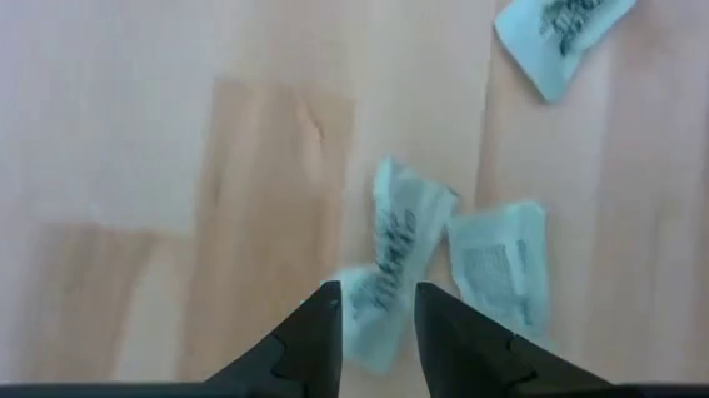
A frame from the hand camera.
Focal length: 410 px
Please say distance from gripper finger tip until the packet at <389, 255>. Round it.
2 centimeters
